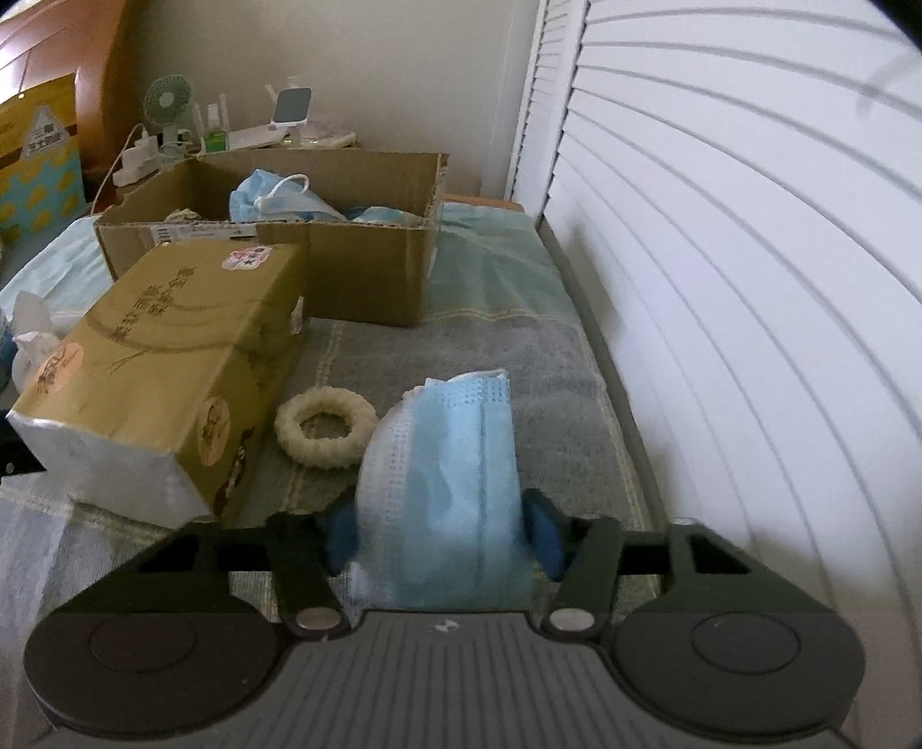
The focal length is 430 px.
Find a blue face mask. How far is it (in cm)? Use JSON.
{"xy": [437, 495], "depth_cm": 13.9}
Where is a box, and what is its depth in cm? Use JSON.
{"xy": [366, 274], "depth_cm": 21.9}
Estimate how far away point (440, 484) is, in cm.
14.1
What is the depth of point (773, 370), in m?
0.123
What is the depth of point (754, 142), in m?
0.120
